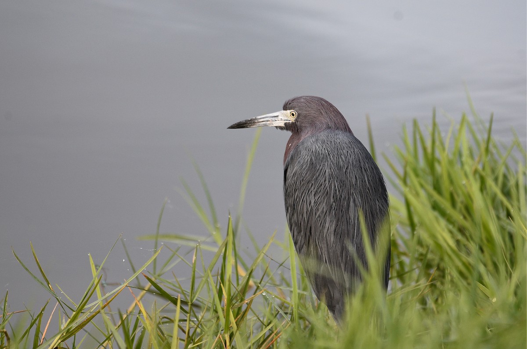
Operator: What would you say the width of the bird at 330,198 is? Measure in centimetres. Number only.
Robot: 13.4
